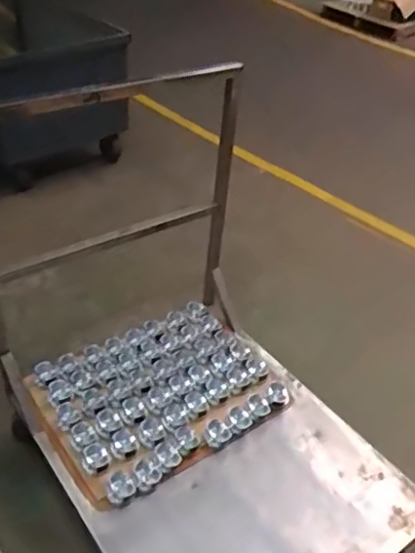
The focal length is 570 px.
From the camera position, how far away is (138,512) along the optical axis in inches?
53.67

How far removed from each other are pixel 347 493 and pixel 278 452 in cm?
20.8

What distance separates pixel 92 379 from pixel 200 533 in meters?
0.55

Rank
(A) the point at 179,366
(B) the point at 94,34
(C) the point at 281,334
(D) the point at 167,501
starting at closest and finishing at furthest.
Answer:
(D) the point at 167,501, (A) the point at 179,366, (C) the point at 281,334, (B) the point at 94,34

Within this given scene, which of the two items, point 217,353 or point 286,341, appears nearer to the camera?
point 217,353

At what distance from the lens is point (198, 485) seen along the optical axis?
56.84 inches

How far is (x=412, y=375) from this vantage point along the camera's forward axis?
2.06 m

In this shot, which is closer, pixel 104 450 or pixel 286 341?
pixel 104 450

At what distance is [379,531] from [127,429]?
0.67 m

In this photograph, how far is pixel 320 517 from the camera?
1.36m

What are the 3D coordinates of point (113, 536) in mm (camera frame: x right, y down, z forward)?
(-221, 612, 1333)

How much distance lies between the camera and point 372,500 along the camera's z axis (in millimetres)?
1422

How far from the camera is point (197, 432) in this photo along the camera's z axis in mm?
1507

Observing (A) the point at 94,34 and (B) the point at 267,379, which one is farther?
(A) the point at 94,34

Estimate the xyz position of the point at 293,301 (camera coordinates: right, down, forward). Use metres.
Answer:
(0.304, 0.091, 2.018)

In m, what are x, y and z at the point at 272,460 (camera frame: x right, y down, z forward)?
(0.174, 0.495, 1.524)

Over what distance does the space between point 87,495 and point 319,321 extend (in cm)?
102.9

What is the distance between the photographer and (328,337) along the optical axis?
2.06m

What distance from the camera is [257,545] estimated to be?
1234 mm

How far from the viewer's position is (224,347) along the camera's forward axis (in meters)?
1.76

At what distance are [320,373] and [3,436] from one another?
108.4 cm

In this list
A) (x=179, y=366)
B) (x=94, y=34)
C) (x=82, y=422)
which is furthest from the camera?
(x=94, y=34)

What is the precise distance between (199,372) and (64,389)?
1.269ft
